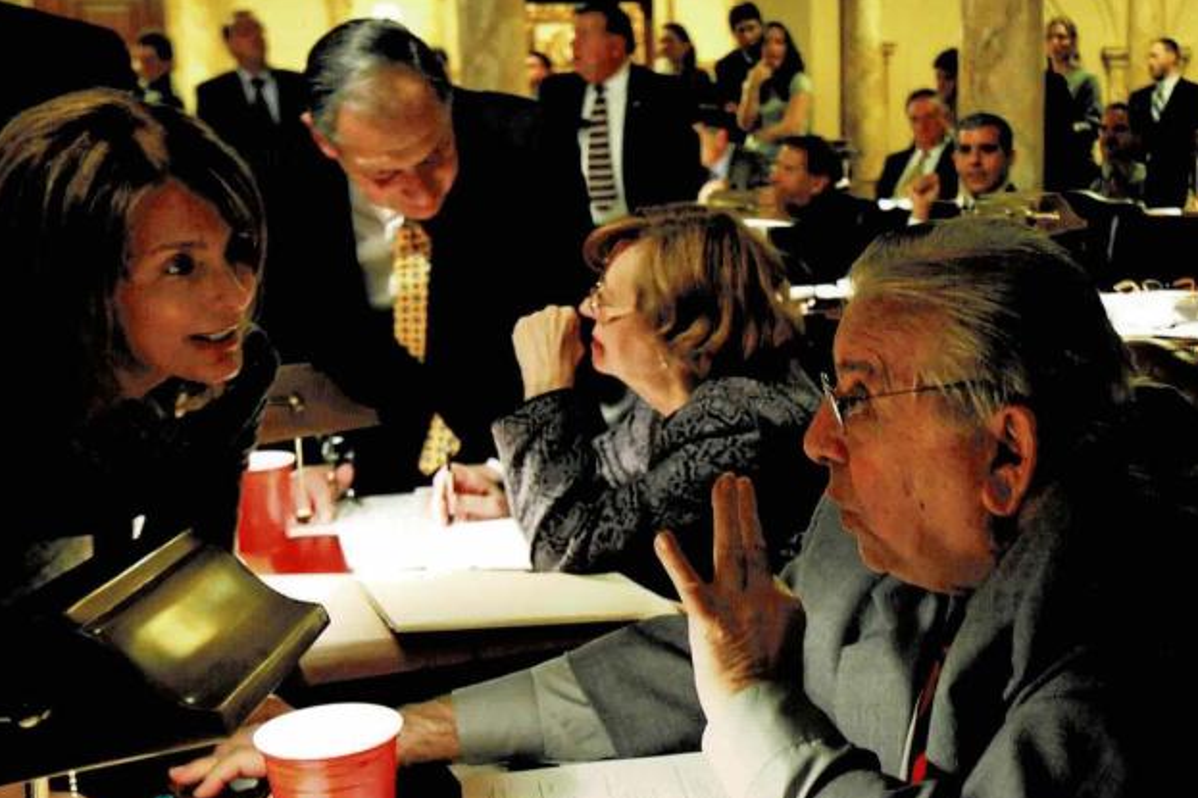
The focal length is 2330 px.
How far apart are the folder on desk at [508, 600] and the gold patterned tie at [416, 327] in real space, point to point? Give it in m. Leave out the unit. 0.79
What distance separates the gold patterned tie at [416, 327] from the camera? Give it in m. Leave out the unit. 3.06
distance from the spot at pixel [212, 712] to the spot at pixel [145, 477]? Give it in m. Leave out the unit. 0.64
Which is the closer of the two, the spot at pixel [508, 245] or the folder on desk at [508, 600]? folder on desk at [508, 600]
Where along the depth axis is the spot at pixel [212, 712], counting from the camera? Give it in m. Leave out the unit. 1.64
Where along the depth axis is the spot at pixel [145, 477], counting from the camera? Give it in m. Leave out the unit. 2.23
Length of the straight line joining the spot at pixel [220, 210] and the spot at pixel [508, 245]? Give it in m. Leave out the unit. 0.92
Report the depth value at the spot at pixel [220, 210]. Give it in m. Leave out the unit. 2.15
